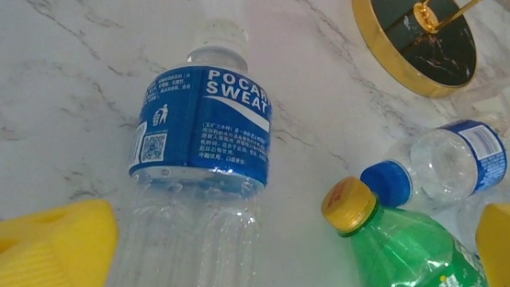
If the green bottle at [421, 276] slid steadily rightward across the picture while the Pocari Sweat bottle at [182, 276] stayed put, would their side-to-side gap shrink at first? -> no
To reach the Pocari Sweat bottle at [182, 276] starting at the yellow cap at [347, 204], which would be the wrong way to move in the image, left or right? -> right
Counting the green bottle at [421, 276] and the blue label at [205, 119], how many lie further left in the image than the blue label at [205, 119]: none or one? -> none
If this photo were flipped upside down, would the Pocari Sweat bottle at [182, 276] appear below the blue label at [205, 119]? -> no
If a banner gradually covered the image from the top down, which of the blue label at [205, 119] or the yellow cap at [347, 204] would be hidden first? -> the blue label
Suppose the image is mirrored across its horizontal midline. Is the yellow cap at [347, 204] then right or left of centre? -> right
